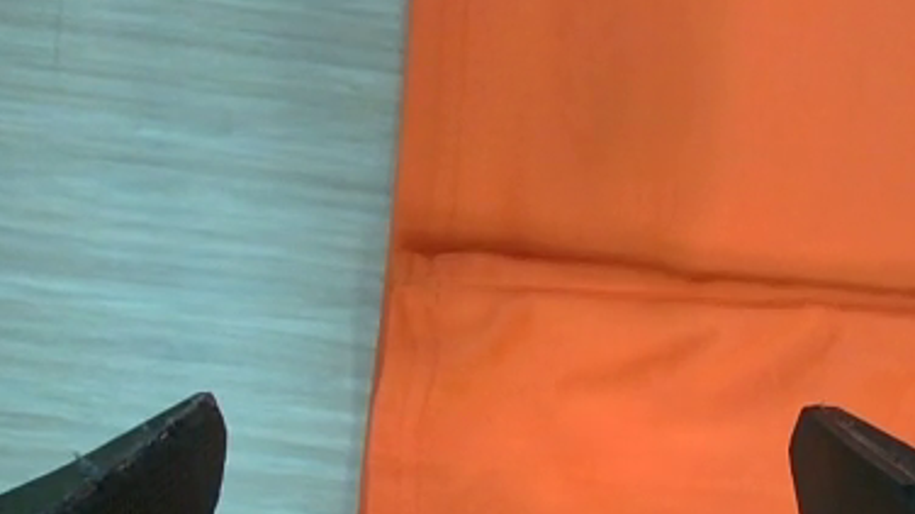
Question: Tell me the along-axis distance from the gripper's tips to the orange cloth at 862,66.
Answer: Roughly 0.144 m.

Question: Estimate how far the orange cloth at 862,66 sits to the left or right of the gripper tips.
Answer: Around 0.098 m to the right.

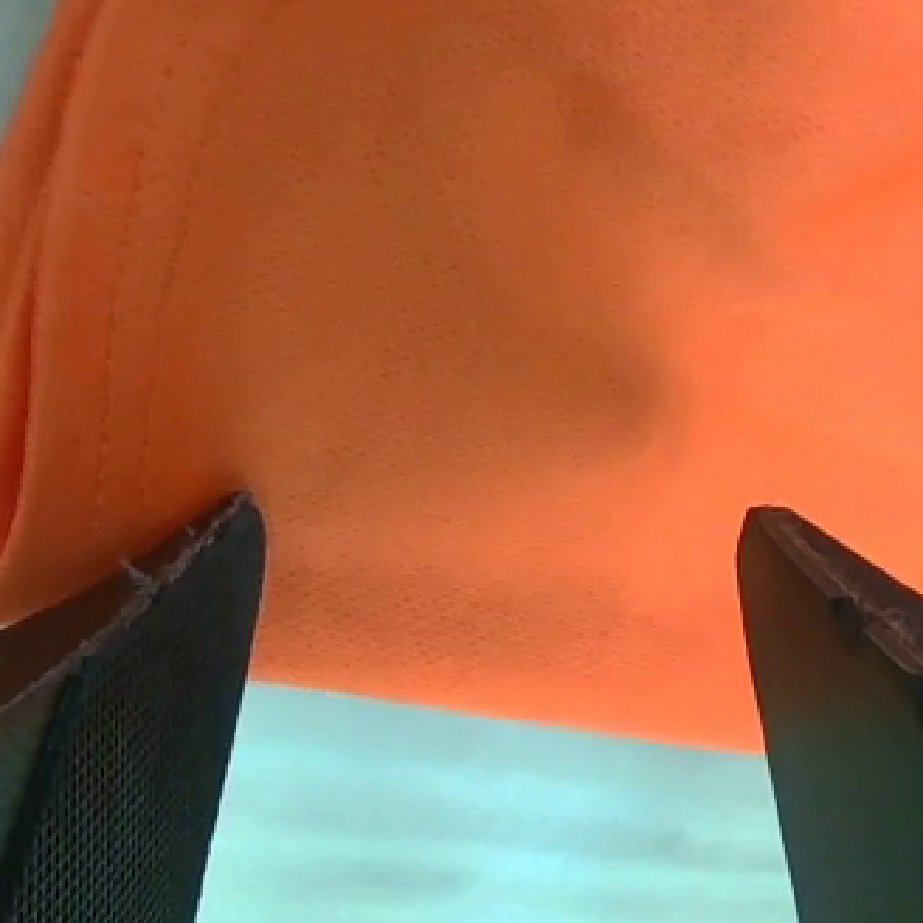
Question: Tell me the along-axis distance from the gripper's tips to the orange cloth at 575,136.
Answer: Roughly 0.037 m.

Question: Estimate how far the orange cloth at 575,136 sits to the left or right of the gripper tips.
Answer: Around 0.009 m to the right.

